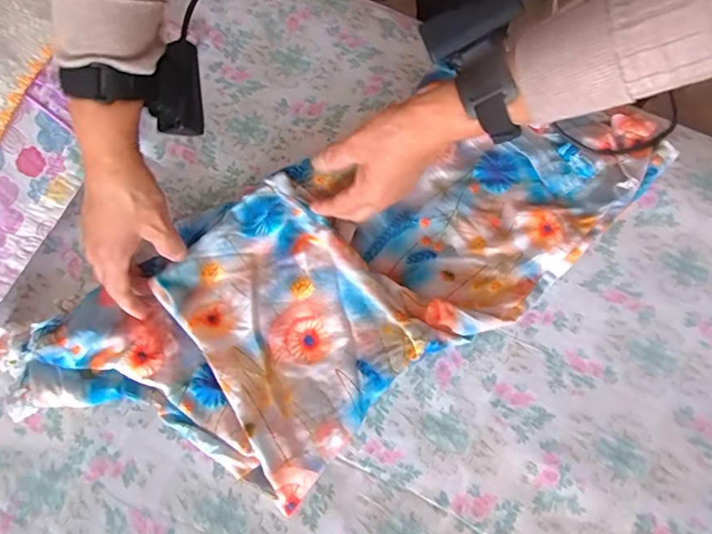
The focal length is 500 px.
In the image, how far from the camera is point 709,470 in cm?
45.5

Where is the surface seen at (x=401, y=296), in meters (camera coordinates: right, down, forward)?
(0.042, 0.027, 0.472)

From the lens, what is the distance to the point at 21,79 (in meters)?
0.47

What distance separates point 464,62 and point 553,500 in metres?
0.38

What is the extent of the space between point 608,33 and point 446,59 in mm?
106

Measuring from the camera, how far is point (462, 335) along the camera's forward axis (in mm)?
465

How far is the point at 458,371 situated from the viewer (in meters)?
0.48

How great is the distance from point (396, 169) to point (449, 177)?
146 millimetres

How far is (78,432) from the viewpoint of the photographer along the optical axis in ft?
1.49

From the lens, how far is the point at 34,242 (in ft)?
1.54

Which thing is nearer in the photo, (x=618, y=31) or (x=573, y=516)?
(x=618, y=31)

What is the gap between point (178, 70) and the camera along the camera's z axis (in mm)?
375

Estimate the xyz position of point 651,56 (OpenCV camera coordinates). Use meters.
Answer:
(0.168, -0.120, 0.285)

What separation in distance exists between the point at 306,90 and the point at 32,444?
1.430 feet

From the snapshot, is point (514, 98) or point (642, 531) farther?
point (642, 531)

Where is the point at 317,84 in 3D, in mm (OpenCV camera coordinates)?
(-43, -203, 554)

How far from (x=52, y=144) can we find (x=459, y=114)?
1.268 ft

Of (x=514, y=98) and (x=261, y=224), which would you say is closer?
(x=514, y=98)

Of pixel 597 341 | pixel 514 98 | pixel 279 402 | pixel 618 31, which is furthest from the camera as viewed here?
pixel 597 341

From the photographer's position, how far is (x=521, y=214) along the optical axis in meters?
0.50

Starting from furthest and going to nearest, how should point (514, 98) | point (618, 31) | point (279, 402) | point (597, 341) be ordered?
point (597, 341)
point (279, 402)
point (514, 98)
point (618, 31)

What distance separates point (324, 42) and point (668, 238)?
1.381 ft

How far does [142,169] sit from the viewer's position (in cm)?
37.7
